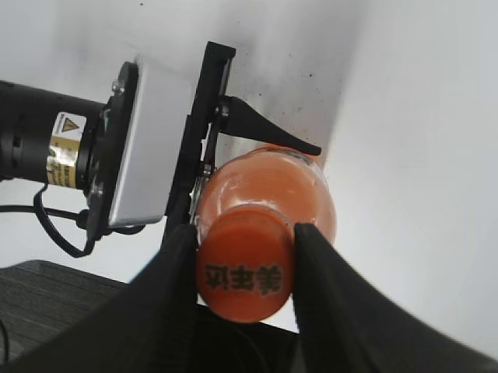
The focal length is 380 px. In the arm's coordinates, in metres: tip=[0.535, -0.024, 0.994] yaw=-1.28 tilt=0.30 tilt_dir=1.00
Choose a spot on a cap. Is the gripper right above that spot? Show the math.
Cap: pixel (245, 276)
Going straight down, the gripper lands at: (247, 252)
Gap right in the image ≈ 0.000 m
Gap up in the image ≈ -0.007 m
Image right, in the arm's axes = (cos(yaw), sin(yaw)) = (cos(-1.28), sin(-1.28)) = (0.287, -0.958)
Image up, in the arm's axes = (-sin(yaw), cos(yaw)) = (0.958, 0.287)
Move = gap right · image right + gap up · image up = 0.000 · (0.287, -0.958) + (-0.007) · (0.958, 0.287) = (-0.007, -0.002) m
Goal = tip + move = (0.535, -0.024) + (-0.007, -0.002) = (0.528, -0.026) m
Length of the move = √((-0.007)² + (-0.002)²) = 0.007 m
Lined up (within 0.02 m)? 0.007 < 0.02, so yes
